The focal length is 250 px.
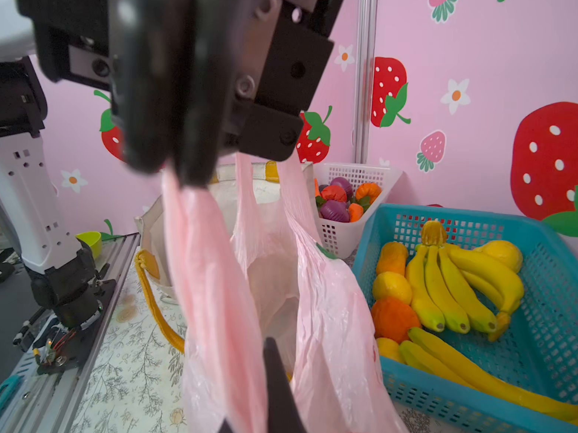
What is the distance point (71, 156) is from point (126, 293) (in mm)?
379

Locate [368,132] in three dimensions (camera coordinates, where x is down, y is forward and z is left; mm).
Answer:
(-248, 811, -245)

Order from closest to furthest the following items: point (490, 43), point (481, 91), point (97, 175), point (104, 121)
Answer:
point (490, 43) < point (481, 91) < point (104, 121) < point (97, 175)

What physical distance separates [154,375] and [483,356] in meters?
0.469

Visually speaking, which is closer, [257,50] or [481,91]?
[257,50]

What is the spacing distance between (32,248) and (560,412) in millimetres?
662

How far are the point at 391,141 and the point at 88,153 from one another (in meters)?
0.820

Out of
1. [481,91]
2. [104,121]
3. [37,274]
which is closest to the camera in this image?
[37,274]

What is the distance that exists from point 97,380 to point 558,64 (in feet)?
2.654

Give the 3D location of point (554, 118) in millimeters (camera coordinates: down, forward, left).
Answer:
(-137, 414, -390)

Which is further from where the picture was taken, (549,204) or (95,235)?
(95,235)

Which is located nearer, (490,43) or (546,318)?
(546,318)

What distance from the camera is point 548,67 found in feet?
1.337

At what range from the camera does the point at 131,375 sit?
0.363 m

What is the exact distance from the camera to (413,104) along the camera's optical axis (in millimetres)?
639

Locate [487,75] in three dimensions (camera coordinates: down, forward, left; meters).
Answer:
(-0.237, 0.483, -0.350)

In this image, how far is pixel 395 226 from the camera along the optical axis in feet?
1.783

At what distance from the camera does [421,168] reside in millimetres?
655

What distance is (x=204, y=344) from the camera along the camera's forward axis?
7.0cm

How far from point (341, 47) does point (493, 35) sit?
1.171ft

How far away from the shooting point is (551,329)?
0.360 metres

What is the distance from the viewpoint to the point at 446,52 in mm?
539

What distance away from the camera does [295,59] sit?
96mm
